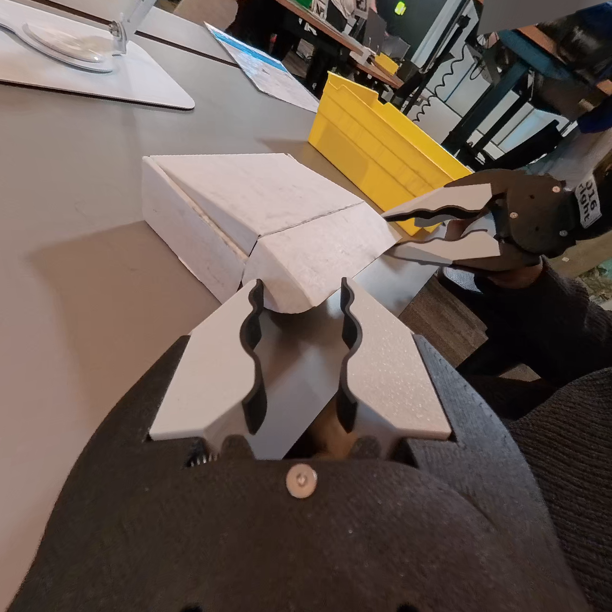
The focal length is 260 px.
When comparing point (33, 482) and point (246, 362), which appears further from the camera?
point (33, 482)

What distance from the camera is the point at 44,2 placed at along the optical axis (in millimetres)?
326

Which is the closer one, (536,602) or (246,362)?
(536,602)

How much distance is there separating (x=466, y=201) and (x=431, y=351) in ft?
0.702

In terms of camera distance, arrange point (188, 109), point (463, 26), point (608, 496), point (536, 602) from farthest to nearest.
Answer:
point (463, 26), point (188, 109), point (608, 496), point (536, 602)

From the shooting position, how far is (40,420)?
11.6 centimetres

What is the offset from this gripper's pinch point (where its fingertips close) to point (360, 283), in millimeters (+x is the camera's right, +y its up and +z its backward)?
(63, 12, -145)

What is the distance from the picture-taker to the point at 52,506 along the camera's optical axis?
0.341 ft

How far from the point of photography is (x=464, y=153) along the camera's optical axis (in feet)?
5.845

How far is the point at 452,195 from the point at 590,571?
0.261 meters

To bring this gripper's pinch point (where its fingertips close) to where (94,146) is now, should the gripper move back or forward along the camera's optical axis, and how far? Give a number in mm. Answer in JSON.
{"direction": "forward", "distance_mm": 74}

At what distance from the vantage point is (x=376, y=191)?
0.449 meters

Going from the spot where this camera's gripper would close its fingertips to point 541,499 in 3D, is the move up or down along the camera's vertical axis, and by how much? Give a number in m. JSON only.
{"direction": "down", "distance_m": 0.053}

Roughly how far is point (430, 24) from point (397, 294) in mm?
6489

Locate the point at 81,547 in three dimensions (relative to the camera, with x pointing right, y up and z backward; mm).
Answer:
(-39, -42, -45)

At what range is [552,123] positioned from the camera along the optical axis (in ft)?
4.721

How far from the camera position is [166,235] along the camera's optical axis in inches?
7.47

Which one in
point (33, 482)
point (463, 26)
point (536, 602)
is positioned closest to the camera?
point (536, 602)

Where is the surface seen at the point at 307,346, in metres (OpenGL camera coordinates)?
(0.001, -0.033, -0.211)

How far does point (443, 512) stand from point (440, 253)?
23.0cm

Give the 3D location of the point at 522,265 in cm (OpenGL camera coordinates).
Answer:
(19.2, 3.6, -22.8)

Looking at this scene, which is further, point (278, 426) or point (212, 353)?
point (278, 426)

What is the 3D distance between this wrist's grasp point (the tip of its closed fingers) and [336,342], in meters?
0.092

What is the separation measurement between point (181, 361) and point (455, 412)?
0.265 feet

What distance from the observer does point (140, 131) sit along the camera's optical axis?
0.269m

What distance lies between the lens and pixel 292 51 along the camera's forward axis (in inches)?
183.26

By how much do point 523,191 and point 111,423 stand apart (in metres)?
0.320
